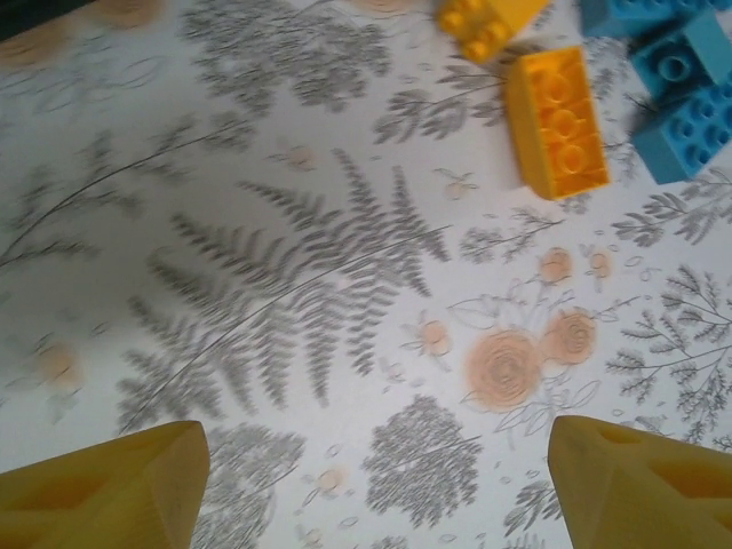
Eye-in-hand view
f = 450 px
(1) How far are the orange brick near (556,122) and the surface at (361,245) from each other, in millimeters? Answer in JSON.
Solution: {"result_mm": 105}
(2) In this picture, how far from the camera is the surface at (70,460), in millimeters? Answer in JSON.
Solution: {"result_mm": 72}
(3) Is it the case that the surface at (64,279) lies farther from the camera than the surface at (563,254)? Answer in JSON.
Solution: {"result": false}
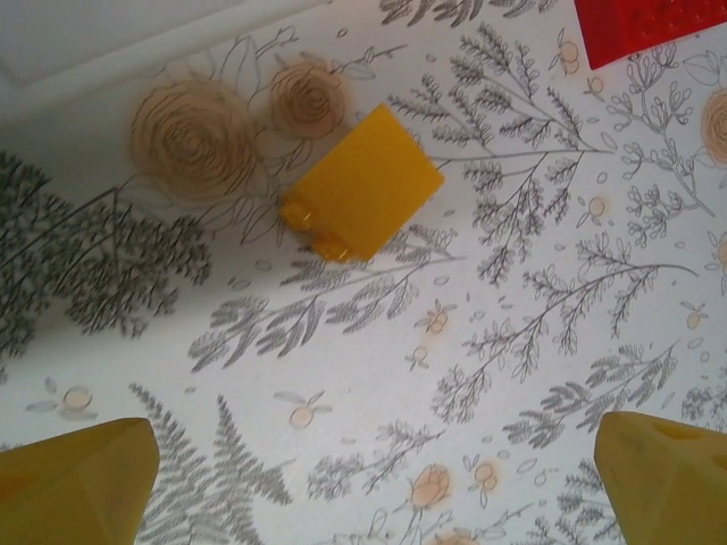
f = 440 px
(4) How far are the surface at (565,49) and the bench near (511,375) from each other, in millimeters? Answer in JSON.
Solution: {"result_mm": 145}
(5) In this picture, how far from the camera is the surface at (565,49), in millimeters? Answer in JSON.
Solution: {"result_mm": 192}
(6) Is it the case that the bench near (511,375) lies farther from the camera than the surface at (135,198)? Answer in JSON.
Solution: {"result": true}
